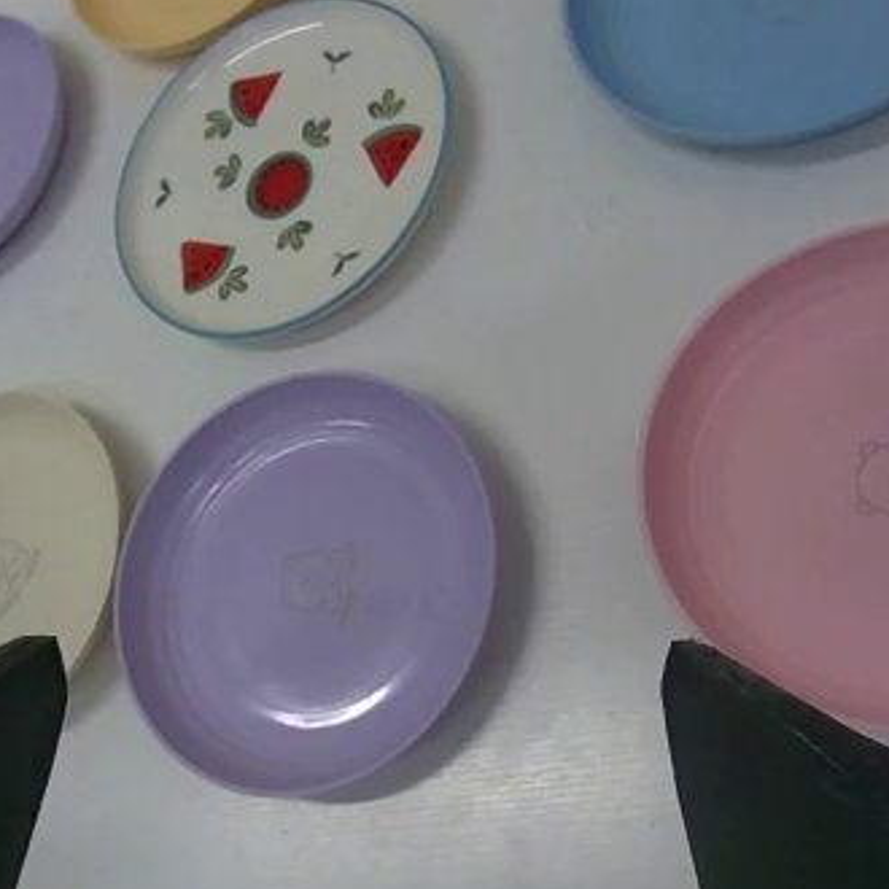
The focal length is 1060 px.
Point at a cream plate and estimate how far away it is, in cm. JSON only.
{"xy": [281, 173], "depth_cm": 57.8}
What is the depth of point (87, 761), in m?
0.53
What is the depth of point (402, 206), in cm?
53.8
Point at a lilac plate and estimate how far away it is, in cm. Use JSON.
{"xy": [305, 580], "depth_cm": 50.5}
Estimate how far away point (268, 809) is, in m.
0.48
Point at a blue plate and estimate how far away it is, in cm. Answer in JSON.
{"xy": [731, 14], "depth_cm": 48.5}
